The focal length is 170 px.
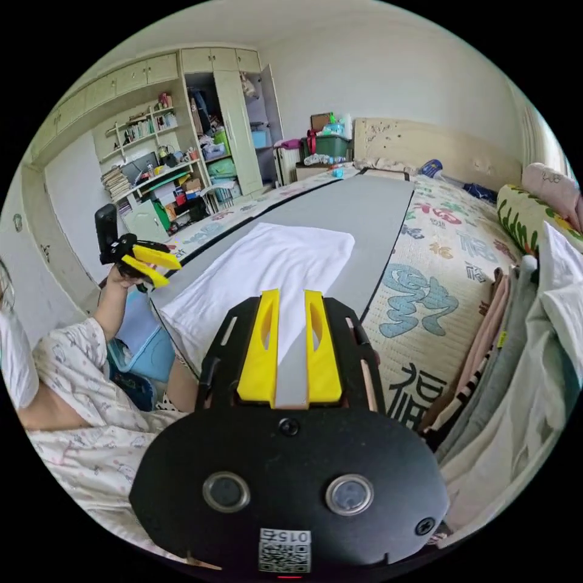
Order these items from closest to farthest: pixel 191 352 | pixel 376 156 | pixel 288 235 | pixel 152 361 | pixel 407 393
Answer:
pixel 407 393 < pixel 191 352 < pixel 288 235 < pixel 152 361 < pixel 376 156

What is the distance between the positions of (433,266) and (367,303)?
26.7 centimetres

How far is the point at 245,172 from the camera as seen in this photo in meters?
2.800

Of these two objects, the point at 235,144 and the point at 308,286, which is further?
the point at 235,144

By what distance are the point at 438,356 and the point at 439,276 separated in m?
0.238

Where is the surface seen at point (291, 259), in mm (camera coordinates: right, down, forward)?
(5, -90, 427)

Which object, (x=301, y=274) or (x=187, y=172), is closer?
(x=301, y=274)

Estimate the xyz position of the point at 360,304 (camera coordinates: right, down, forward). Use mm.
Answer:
(146, 19, 336)

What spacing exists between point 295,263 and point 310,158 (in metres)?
2.648

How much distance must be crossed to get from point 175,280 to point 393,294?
64.2cm

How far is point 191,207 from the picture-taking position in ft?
8.837

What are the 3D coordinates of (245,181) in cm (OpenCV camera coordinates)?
(-88.7, -227.3, 290.5)

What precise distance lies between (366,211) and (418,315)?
1.825ft

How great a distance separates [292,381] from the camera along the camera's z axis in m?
0.252

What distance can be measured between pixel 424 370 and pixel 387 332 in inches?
3.95

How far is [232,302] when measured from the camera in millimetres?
356

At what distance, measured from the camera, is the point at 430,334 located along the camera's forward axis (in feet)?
0.865

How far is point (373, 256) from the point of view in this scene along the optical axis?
432 mm

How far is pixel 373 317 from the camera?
0.318 metres

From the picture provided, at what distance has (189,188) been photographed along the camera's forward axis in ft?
7.705

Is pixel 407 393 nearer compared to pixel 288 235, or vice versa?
pixel 407 393

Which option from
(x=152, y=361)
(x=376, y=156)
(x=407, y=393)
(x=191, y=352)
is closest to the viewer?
(x=407, y=393)

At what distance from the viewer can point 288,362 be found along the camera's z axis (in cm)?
27.4
